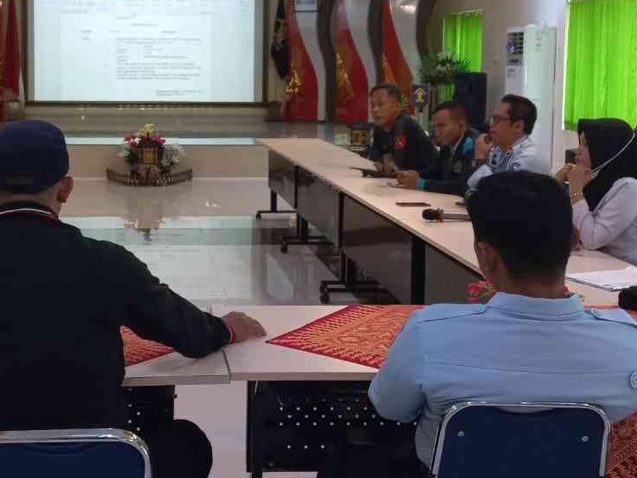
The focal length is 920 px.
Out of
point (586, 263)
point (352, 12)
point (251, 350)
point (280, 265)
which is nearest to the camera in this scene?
point (251, 350)

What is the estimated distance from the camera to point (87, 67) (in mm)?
14389

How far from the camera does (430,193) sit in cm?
521

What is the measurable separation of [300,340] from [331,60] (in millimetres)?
13477

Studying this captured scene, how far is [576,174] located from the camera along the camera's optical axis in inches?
146

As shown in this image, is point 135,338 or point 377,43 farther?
point 377,43

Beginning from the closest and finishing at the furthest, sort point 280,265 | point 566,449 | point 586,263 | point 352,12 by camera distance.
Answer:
1. point 566,449
2. point 586,263
3. point 280,265
4. point 352,12

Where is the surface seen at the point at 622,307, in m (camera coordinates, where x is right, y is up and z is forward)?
(0.85, -0.18, 2.77)

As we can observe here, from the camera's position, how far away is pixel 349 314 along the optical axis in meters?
2.63

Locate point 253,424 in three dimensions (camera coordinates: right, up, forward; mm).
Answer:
(-165, -451, 2310)

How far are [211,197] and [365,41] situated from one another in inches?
258

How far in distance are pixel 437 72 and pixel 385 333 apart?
37.8 ft

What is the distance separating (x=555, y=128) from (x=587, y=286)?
822cm

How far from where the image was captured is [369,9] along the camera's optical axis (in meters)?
15.0

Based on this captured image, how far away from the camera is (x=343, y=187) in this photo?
5453 mm

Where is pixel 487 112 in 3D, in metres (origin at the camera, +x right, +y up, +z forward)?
(2.32, 1.77, 13.00)

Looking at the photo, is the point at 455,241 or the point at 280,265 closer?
the point at 455,241

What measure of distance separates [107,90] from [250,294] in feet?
31.9

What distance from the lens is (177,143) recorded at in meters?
10.9

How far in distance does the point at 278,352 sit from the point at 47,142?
0.81 meters

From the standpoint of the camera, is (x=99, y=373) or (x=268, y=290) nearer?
(x=99, y=373)

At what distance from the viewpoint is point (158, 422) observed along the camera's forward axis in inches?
91.9

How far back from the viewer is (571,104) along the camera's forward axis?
1061 centimetres
